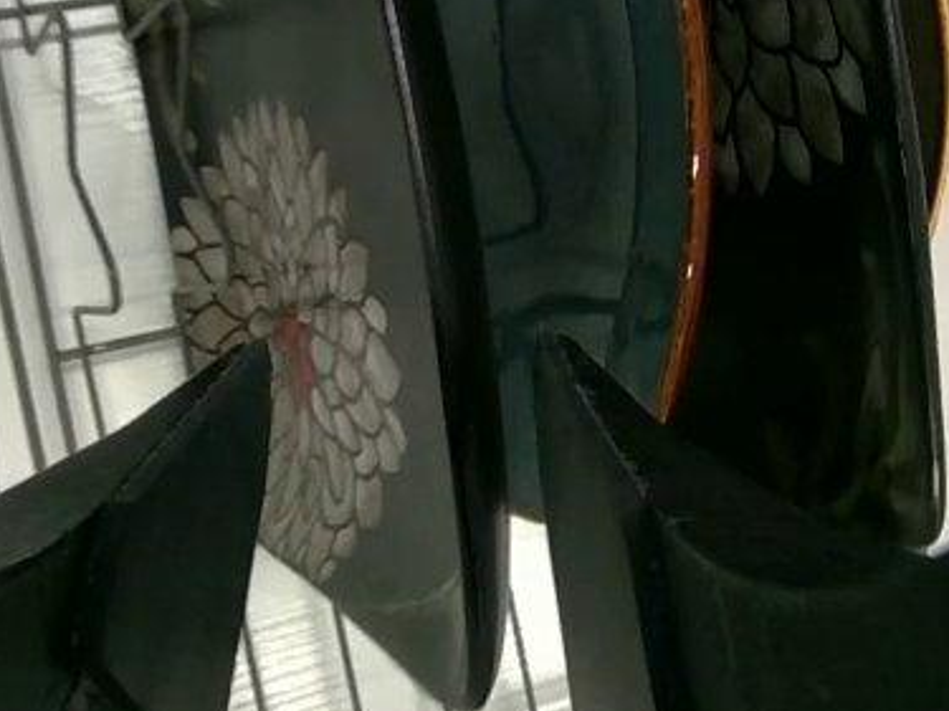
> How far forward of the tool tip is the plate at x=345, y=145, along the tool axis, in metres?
0.035 m
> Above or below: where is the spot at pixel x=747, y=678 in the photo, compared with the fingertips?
below
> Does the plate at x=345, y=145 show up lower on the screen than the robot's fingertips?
no
